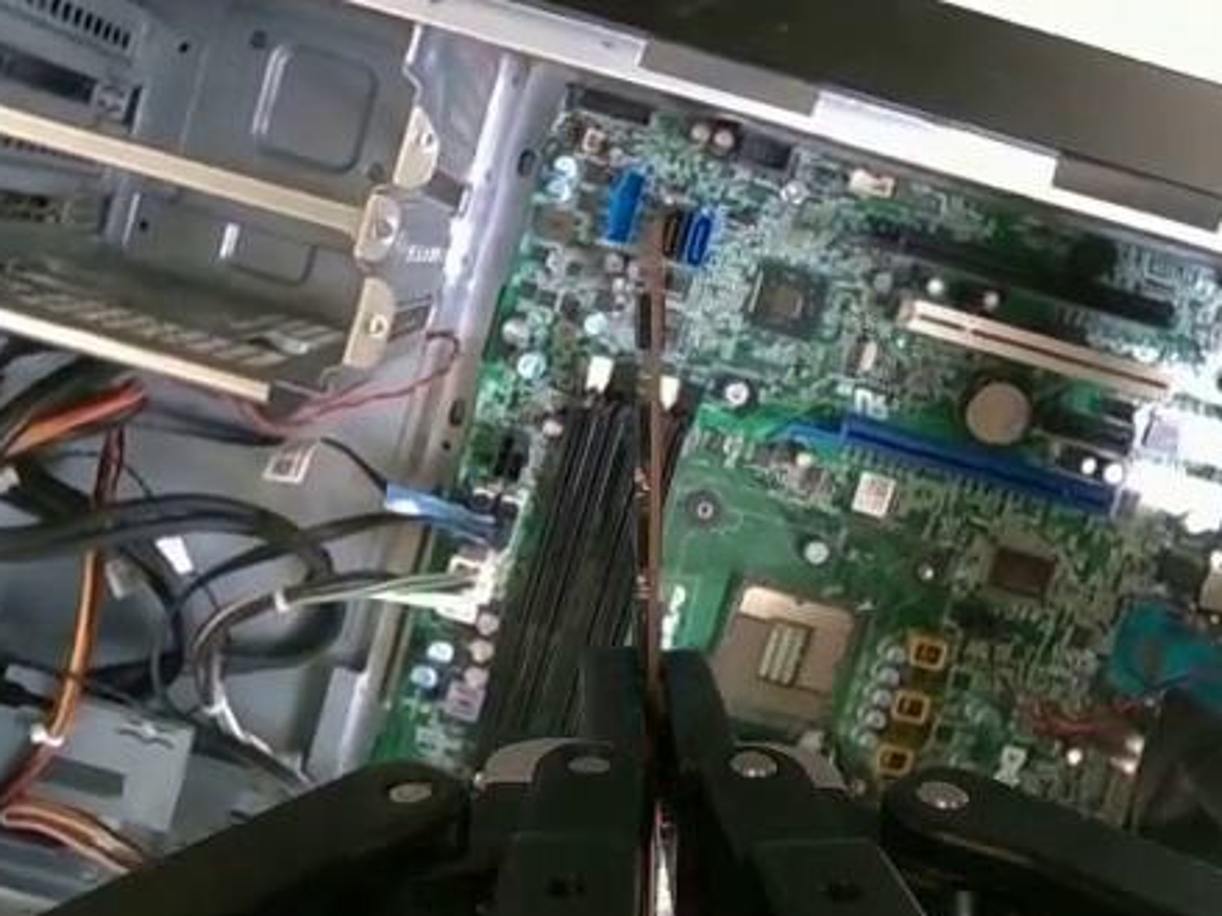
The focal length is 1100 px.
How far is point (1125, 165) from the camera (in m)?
0.19
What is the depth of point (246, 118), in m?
0.36
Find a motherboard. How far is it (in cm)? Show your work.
Pixel: (964, 405)
Endpoints: (475, 415), (1197, 612)
Apparent span = √((1197 - 475)² + (612 - 415)²) = 748 px
Real span ≈ 23.8 cm
Depth = focal length · real span / apparent span = 1100 · 23.8 / 748 = 35.0 cm
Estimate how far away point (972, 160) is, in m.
0.20
